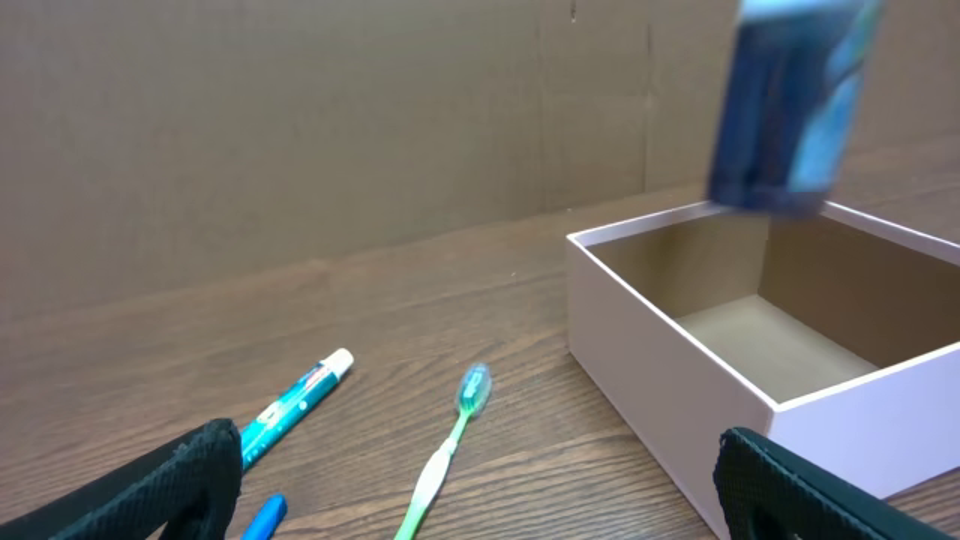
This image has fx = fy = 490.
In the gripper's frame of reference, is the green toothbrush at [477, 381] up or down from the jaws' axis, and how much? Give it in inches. down 5.9 in
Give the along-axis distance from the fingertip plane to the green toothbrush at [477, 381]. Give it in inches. 8.1 in
